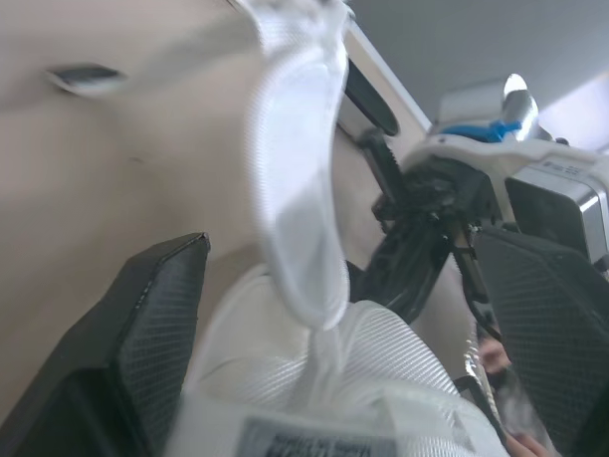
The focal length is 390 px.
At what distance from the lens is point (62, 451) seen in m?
0.053

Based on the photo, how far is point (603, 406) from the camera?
61 mm

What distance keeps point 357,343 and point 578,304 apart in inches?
2.37

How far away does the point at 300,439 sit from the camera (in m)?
0.066

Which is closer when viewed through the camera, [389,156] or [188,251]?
[188,251]

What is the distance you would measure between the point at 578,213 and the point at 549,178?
1.9 centimetres

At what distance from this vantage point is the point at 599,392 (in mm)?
61

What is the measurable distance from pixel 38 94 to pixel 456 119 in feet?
0.724

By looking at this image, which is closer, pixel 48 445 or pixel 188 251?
pixel 48 445

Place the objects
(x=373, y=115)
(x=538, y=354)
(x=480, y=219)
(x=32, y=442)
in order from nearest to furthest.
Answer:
(x=32, y=442) → (x=538, y=354) → (x=480, y=219) → (x=373, y=115)

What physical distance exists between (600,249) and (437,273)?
6.9 centimetres

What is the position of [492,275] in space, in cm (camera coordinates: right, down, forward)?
(4.5, 1.1, 9.2)

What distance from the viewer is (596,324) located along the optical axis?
60 mm

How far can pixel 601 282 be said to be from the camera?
6.7 centimetres

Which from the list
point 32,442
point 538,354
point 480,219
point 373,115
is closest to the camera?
point 32,442

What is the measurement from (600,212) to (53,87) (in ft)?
0.753

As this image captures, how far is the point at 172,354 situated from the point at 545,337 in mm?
70

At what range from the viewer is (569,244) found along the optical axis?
16.3 centimetres

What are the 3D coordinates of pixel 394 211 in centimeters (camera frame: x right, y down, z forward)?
(5.0, -0.9, 21.6)

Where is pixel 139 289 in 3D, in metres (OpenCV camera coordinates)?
(-0.028, 0.010, 0.067)

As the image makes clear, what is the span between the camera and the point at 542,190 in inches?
6.23

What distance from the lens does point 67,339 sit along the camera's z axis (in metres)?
0.062

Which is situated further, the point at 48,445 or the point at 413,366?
the point at 413,366
